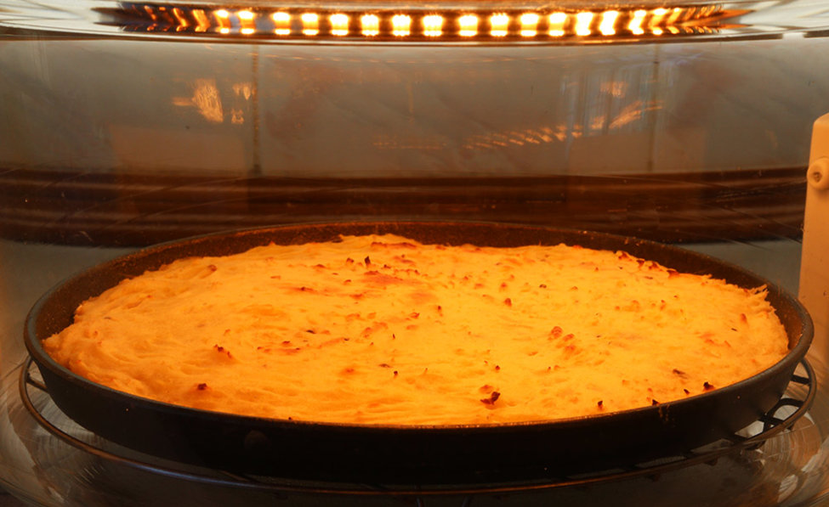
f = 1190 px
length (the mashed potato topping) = 29.6 centimeters
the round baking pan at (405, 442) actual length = 23.3 centimeters
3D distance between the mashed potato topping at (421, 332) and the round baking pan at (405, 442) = 11.7 centimeters
